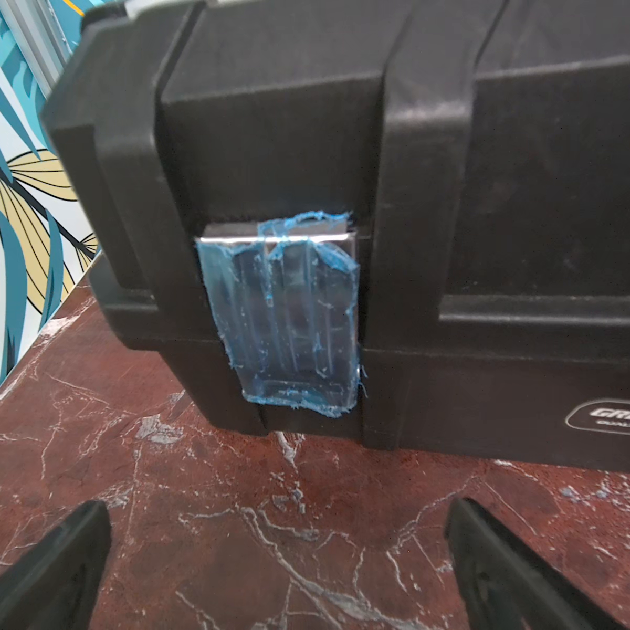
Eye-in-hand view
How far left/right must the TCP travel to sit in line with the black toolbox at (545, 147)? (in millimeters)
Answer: Right 57 millimetres.
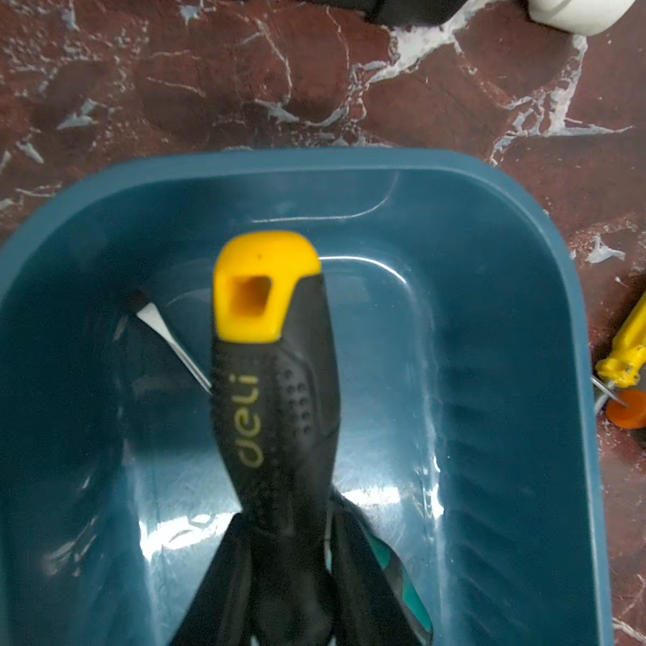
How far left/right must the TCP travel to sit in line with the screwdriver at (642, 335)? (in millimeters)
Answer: Right 178 millimetres.
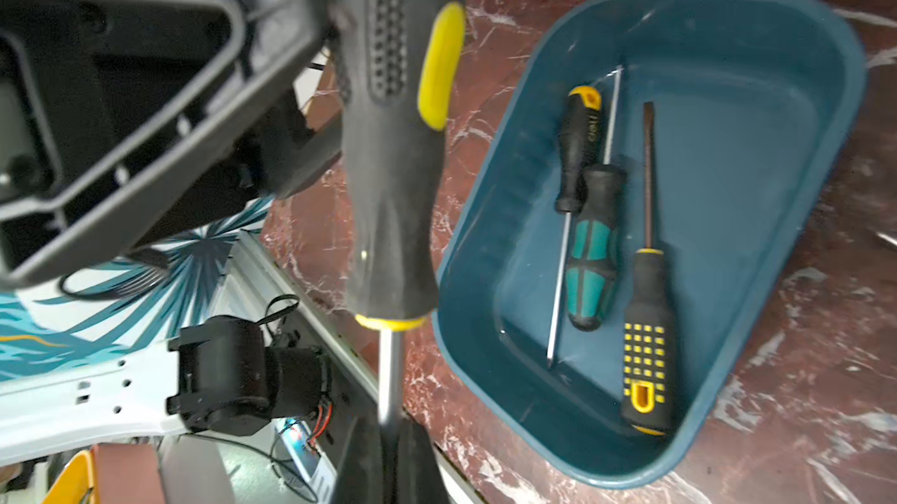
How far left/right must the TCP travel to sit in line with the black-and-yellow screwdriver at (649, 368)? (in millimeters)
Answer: Right 136 millimetres.
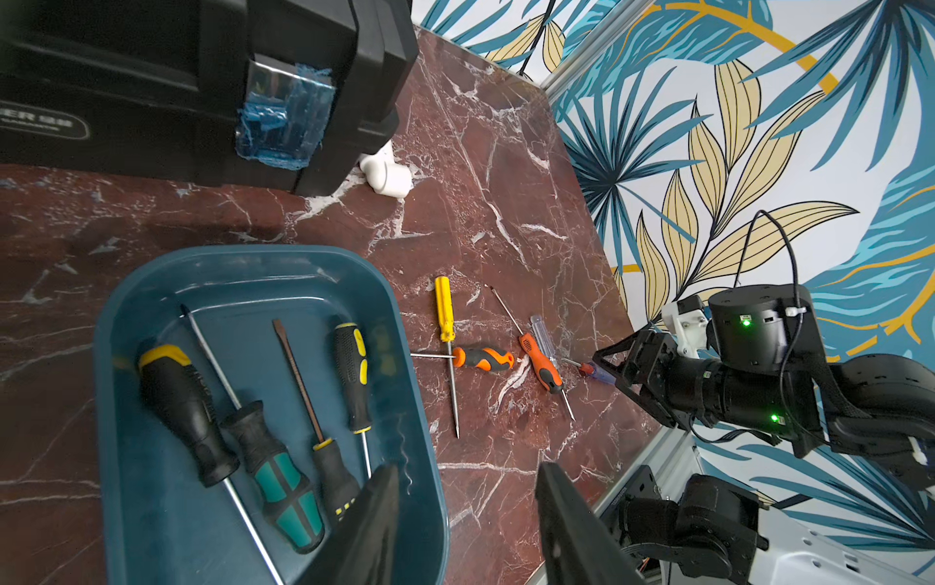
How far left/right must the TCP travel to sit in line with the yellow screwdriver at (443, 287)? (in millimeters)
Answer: Left 26 millimetres.
